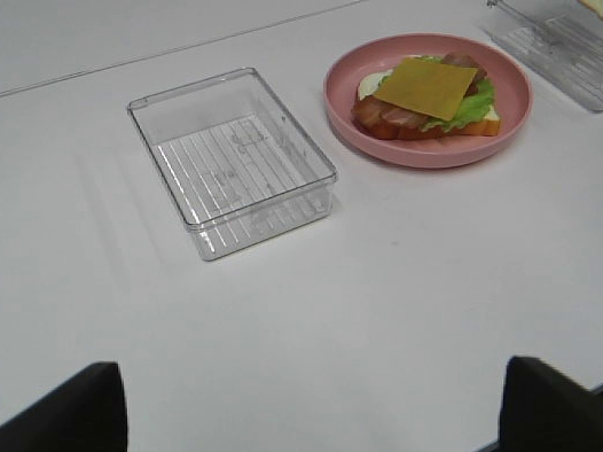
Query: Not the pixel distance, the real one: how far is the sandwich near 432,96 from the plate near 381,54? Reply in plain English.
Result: Best guess: 12.1 centimeters.
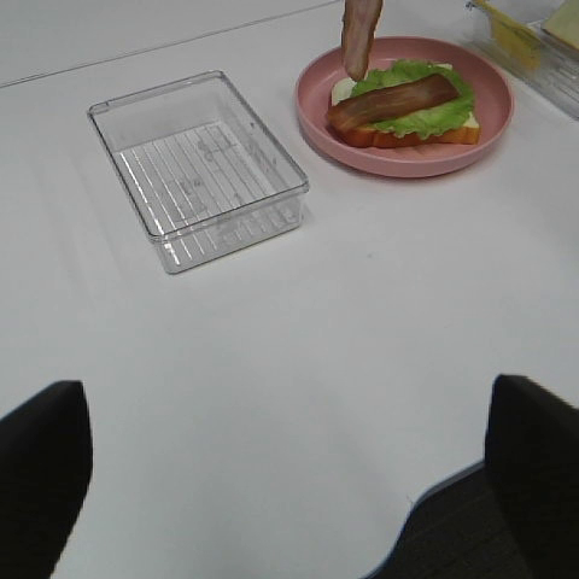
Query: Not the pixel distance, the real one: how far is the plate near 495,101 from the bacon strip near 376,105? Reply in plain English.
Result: Best guess: 12.3 centimeters.
